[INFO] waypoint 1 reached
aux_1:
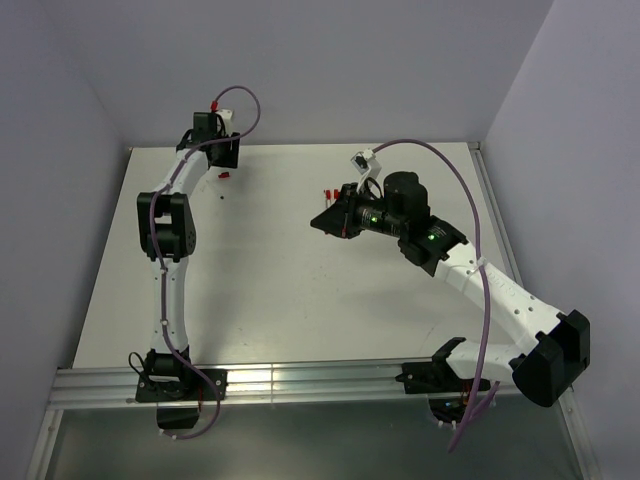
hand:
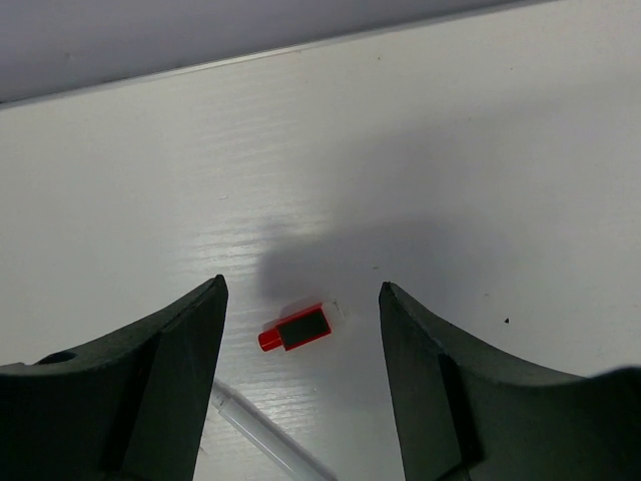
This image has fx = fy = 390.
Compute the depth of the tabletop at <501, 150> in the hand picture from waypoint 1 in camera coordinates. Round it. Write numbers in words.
Eighteen centimetres
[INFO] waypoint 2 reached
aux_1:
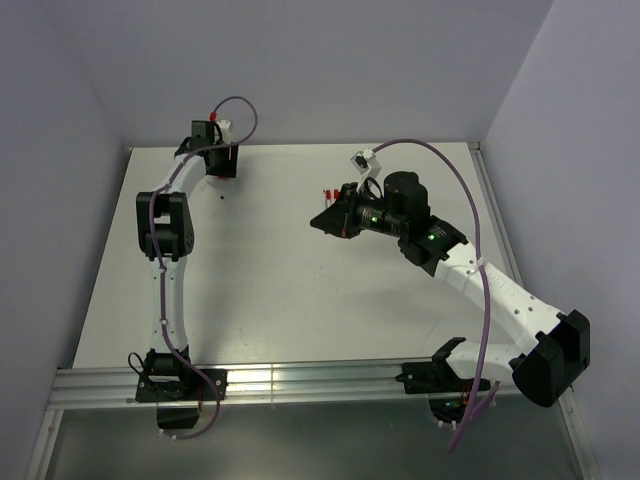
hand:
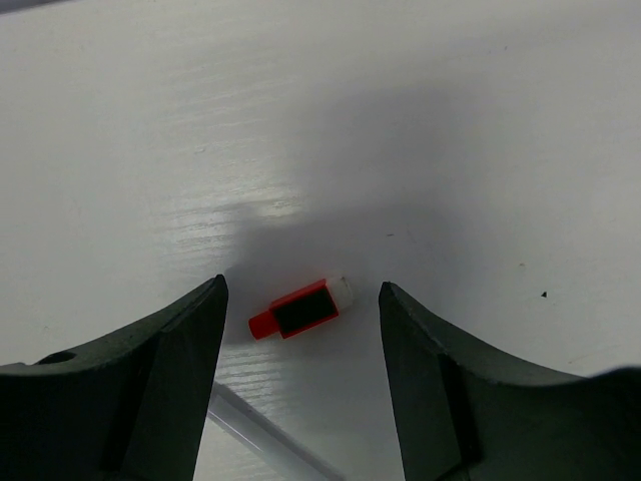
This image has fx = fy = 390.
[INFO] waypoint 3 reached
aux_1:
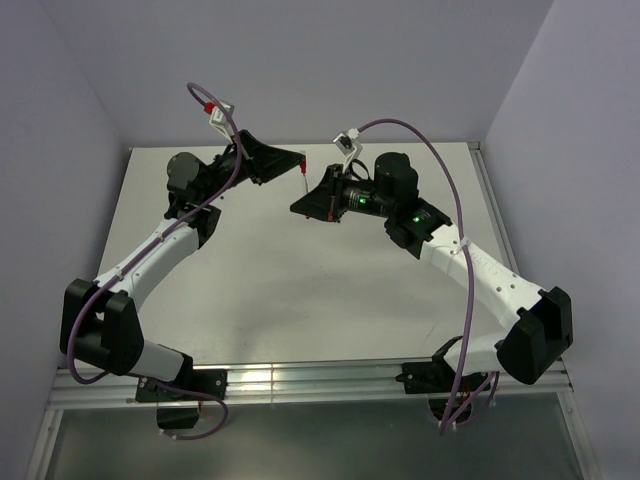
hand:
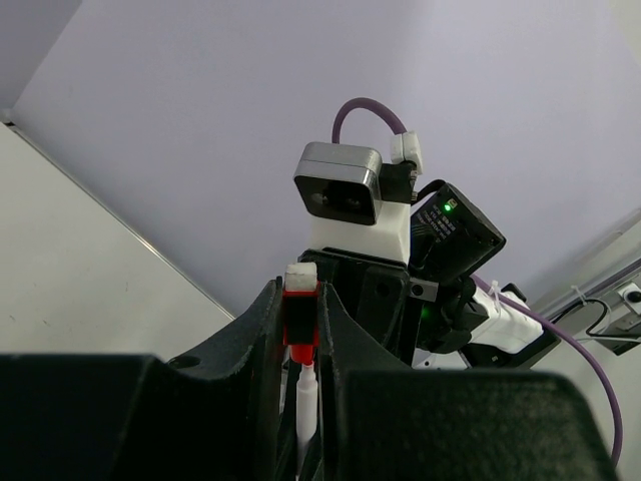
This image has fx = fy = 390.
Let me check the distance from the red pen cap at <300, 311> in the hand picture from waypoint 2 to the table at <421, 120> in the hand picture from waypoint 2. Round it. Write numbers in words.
Eight centimetres
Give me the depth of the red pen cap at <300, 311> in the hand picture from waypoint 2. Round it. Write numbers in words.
Fifteen centimetres
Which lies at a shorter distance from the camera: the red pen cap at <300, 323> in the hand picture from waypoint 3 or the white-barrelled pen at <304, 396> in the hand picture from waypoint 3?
The red pen cap
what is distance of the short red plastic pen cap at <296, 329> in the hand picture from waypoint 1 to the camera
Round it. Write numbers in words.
Eighteen centimetres
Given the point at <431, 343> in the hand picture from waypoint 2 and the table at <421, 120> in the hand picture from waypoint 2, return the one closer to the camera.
The point at <431, 343> in the hand picture from waypoint 2
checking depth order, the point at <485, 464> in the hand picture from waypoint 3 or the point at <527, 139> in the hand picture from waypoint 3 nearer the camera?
The point at <485, 464> in the hand picture from waypoint 3
